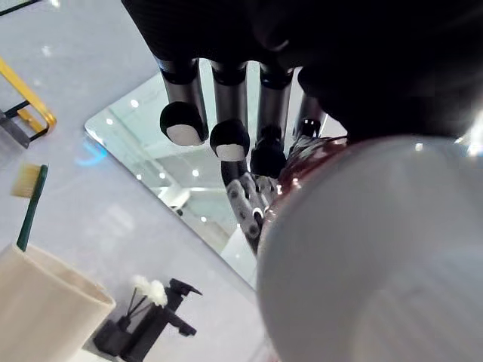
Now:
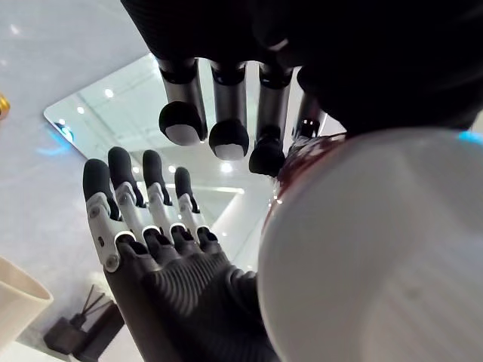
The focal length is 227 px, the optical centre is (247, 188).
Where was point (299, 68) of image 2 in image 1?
on the gripper
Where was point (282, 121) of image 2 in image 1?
on the gripper
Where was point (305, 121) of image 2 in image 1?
on the gripper
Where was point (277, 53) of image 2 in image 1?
on the gripper
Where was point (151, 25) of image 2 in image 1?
on the gripper
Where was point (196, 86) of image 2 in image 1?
on the gripper
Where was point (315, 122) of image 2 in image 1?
on the gripper
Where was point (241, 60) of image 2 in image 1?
on the gripper
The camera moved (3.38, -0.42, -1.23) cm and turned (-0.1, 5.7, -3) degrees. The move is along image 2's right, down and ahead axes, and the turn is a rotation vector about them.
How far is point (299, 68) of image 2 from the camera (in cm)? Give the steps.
In image 1: it moves with the camera, so can't triangulate
Estimated depth ≈ 6.2 cm
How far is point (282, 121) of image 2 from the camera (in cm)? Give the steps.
In image 1: it moves with the camera, so can't triangulate
Estimated depth ≈ 14.2 cm
